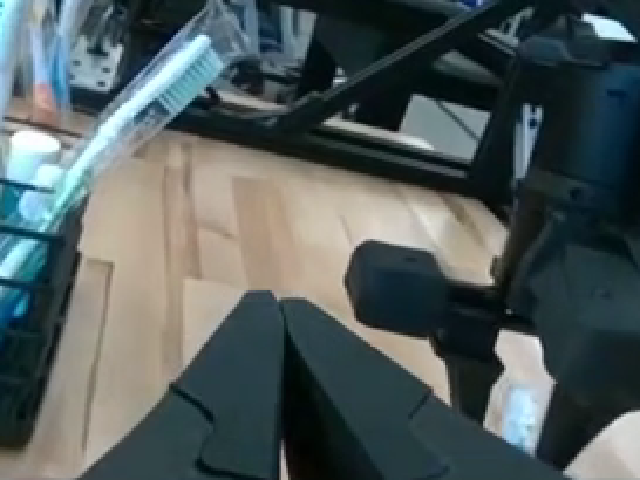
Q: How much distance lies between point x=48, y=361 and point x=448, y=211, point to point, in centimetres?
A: 50.9 centimetres
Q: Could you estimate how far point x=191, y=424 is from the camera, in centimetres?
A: 6.8 centimetres
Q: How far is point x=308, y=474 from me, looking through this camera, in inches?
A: 3.4 inches
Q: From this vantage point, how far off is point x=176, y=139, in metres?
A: 0.733 metres
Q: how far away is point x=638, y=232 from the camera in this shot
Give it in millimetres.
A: 315 millimetres
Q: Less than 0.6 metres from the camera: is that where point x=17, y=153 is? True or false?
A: true
